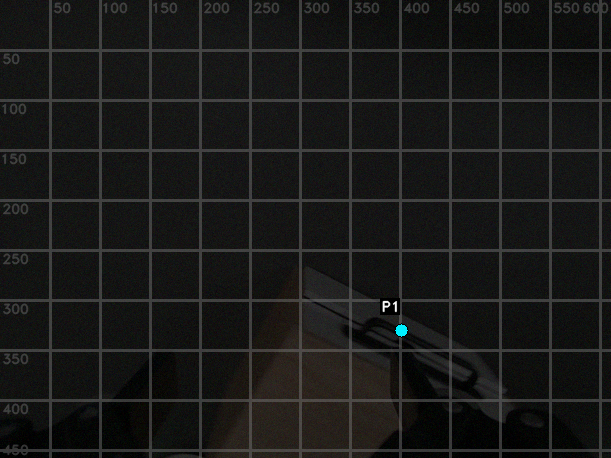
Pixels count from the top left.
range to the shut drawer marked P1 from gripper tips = 31.2 cm.
